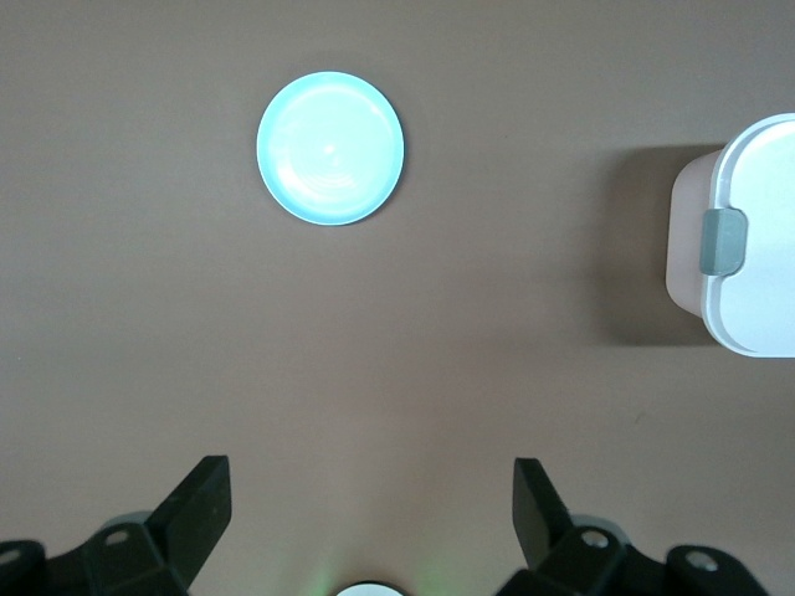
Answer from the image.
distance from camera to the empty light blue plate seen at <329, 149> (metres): 0.611
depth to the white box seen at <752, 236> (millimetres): 464
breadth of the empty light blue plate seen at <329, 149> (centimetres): 18.6
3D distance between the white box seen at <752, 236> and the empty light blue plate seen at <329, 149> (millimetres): 475
